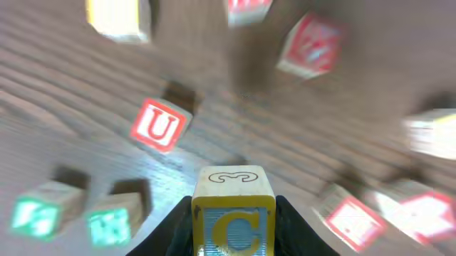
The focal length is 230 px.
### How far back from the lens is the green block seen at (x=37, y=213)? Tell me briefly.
Depth: 6.6 inches.

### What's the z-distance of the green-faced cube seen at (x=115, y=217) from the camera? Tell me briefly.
Approximately 6.7 inches.

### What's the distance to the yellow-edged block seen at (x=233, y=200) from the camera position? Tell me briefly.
I'd estimate 3.1 inches.

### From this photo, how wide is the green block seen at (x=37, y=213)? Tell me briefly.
Looks like 1.2 inches.

